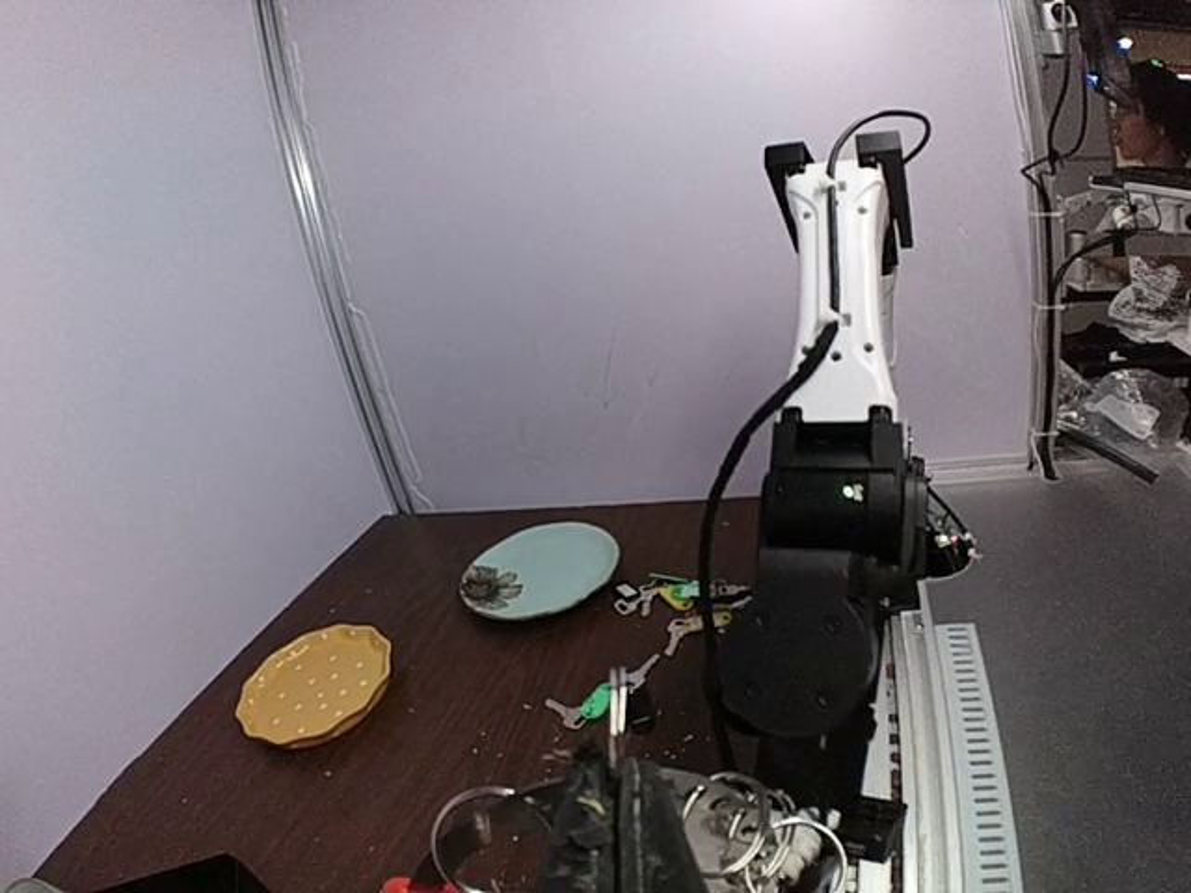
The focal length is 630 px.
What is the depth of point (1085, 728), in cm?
36.0
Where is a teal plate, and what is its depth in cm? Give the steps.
Position in the image: (540, 572)
Endpoints: (461, 591), (618, 552)
Apparent size = √((618 - 461)² + (591 - 552)²) = 162 px
Actual size ≈ 19.4 cm
Distance = focal length · actual size / apparent size = 630 · 19.4 / 162 = 75.4 cm
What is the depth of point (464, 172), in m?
0.797
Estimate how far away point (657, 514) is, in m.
0.843
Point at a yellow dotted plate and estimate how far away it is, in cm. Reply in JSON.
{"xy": [317, 687], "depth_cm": 61.1}
